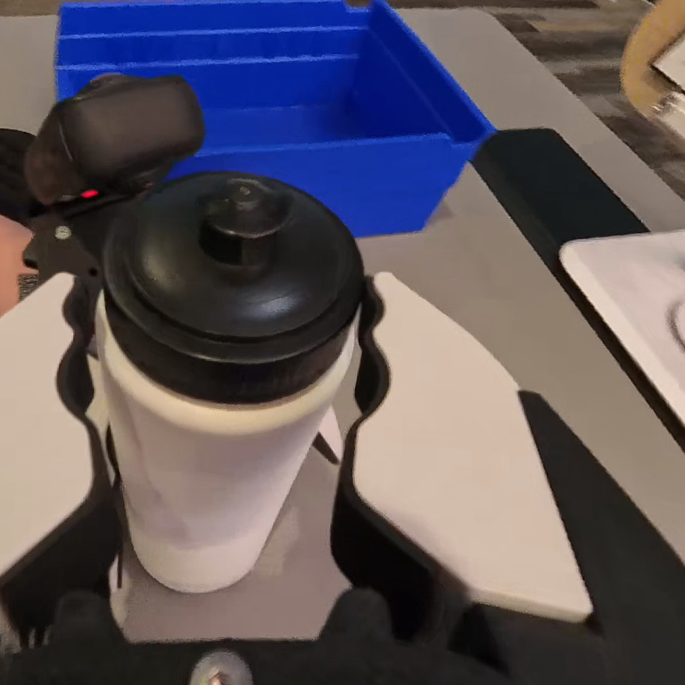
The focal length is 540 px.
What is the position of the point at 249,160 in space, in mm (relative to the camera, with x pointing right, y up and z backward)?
(-63, 116, -332)

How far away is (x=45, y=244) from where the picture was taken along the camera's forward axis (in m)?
0.198

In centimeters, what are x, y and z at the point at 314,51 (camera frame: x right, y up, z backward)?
(-3.2, 27.8, -50.4)

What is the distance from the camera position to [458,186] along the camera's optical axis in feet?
1.703

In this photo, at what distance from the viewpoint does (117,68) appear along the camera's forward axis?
43.7 centimetres

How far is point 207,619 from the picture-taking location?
26.8 centimetres

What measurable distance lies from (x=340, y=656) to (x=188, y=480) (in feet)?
0.347

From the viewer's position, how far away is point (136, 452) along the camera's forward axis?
0.150m

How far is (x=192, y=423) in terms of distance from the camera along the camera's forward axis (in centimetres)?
12.6

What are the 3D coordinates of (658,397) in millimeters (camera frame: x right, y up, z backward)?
(202, -34, -426)

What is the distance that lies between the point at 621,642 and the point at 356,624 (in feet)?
0.091

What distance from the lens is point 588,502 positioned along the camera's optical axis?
0.082 metres

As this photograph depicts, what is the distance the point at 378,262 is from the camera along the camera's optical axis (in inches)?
17.32

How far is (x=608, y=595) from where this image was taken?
72mm
